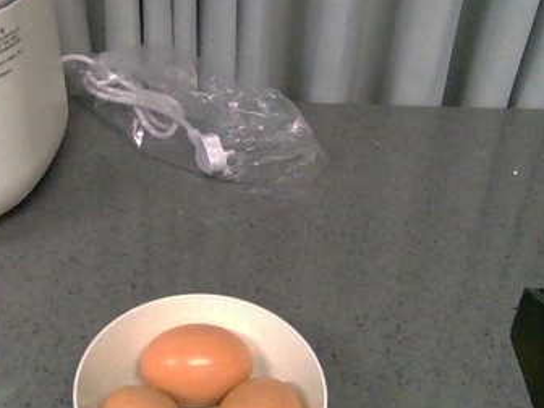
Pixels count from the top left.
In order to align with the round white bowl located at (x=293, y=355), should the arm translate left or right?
right
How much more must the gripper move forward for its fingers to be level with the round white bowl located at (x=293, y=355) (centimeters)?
15.6
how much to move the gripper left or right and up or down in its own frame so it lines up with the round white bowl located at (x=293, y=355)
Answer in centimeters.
4.4 right / 17.7 down
